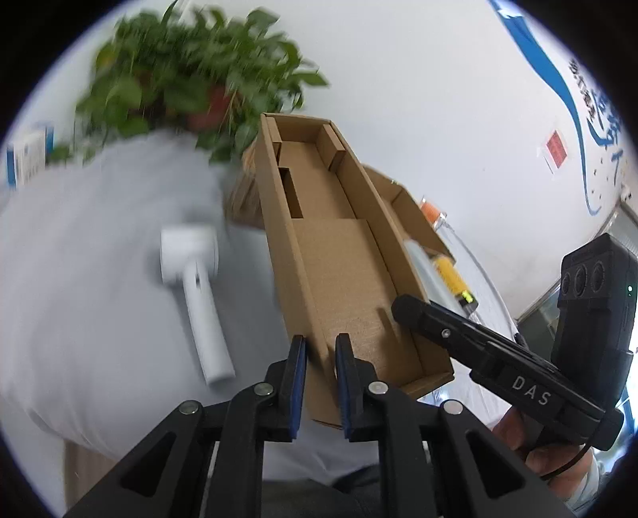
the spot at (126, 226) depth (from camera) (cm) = 24.1
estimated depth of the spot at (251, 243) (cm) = 33.2
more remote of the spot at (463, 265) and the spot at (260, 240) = spot at (463, 265)
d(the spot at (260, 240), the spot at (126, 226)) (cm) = 19.6
